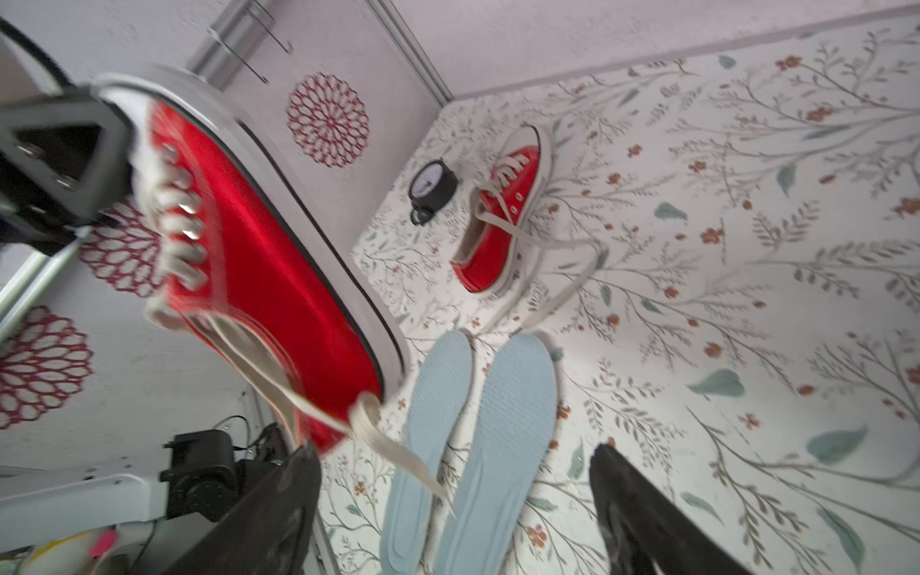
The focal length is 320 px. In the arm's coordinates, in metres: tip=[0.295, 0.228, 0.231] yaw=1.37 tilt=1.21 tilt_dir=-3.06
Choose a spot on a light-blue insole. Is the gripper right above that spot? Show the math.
Light-blue insole: pixel (515, 424)
Where the gripper would land: (635, 516)
Gap right in the image ≈ -0.085 m
Gap up in the image ≈ 0.071 m
Image right, in the arm's axes = (cos(yaw), sin(yaw)) = (cos(1.37), sin(1.37)) = (0.199, 0.980)
Image up, in the arm's axes = (-sin(yaw), cos(yaw)) = (-0.980, 0.199)
Move = gap right × image right + gap up × image up = -0.085 × (0.199, 0.980) + 0.071 × (-0.980, 0.199) = (-0.086, -0.069) m
Target = tip + move = (0.295, 0.228) + (-0.086, -0.069) = (0.209, 0.159) m
Length of the move = √((-0.086)² + (-0.069)²) = 0.110 m
Lined up (within 0.02 m)? 0.110 ≥ 0.02, so no
